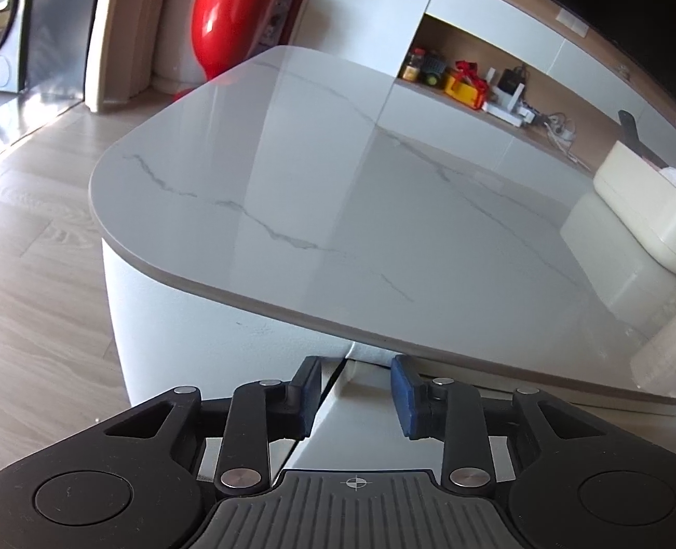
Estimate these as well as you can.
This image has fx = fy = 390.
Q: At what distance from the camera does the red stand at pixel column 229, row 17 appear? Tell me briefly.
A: Somewhere near 0.96 meters.
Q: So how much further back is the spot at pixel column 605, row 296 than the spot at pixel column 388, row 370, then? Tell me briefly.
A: 0.09 meters behind.
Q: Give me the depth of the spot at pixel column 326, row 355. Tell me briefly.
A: Somewhere near 0.14 meters.
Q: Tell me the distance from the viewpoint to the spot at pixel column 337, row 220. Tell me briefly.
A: Roughly 0.18 meters.
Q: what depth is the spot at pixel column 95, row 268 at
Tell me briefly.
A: 0.59 meters from the camera.
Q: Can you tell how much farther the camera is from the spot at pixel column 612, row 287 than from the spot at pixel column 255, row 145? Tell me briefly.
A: 0.04 meters more distance.
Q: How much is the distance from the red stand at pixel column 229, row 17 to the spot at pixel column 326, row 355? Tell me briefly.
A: 1.20 meters or so.
